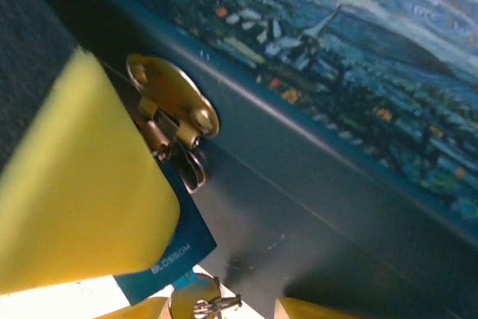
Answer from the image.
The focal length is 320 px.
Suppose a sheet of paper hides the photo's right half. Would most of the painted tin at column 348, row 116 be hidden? yes
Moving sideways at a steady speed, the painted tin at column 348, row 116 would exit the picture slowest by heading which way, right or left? left
